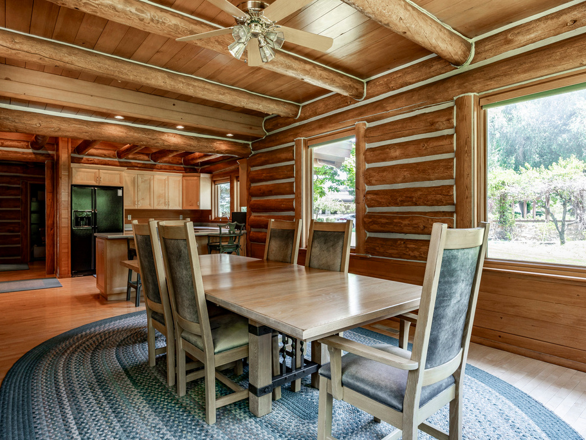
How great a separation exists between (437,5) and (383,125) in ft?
4.82

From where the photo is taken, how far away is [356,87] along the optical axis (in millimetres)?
4067

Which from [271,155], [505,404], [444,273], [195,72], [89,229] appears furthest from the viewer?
[89,229]

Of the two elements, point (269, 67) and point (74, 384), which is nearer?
point (74, 384)

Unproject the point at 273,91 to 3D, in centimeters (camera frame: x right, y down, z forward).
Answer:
(-26, -172, 460)

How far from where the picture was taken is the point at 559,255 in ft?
9.38

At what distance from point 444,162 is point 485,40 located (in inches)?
43.3

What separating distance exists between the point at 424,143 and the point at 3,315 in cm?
522

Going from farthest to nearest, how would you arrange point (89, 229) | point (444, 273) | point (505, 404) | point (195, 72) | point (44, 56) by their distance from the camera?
point (89, 229) → point (195, 72) → point (44, 56) → point (505, 404) → point (444, 273)

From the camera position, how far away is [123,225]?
7.56 metres

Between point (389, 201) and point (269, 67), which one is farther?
point (389, 201)

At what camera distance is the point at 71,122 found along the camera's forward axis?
187 inches

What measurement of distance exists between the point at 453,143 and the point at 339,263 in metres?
1.69

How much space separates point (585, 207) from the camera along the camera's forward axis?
274 centimetres

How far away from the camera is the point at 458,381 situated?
1573mm

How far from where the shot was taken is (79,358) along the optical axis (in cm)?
287

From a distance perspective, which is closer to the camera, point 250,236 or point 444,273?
point 444,273

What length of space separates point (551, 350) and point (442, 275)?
2288 mm

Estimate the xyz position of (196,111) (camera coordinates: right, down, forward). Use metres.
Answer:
(-1.44, -1.62, 5.11)

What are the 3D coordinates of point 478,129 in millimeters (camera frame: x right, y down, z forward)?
(1748, -846, 3253)

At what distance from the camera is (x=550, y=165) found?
2.91m

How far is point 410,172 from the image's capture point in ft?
12.2

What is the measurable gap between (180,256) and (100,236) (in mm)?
3722
